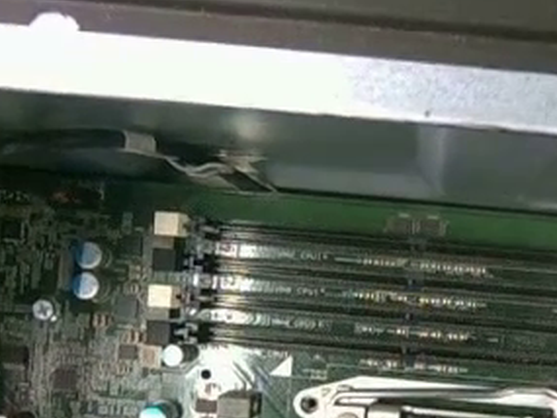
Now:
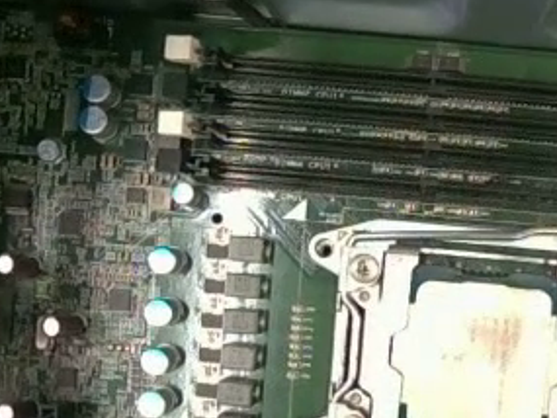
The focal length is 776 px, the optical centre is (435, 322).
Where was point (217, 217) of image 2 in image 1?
[206, 373]
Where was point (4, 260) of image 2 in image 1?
out of view
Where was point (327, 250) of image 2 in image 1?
[312, 406]
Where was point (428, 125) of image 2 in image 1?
[409, 288]
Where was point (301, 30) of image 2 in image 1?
[288, 193]
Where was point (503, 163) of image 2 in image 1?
[480, 323]
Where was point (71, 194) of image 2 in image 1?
[65, 350]
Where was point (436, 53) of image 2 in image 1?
[417, 216]
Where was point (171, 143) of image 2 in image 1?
[159, 314]
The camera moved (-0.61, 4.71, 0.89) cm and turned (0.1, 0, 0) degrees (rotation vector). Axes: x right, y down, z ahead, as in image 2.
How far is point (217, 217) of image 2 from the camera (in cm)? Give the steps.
Match in image 1: (206, 373)
Lens distortion: small
Without the rotation = (206, 373) rotated by (-0.1, 0, 0) degrees = (206, 374)
Shift in y = 374 - 217 = 157 px
Pixels from centre = 374 - 322 = 52 px
Depth = (focal length · move down - pixels from centre · move ahead) / shift = (776 · 4.71 - 52 · 0.89) / 157 = (3654.96 - 46.28) / 157 = 3608.68 / 157 = 23.0 cm
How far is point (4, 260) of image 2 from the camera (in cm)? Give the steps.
Match in image 1: out of view, so can't triangulate
Depth ≈ 21.6 cm
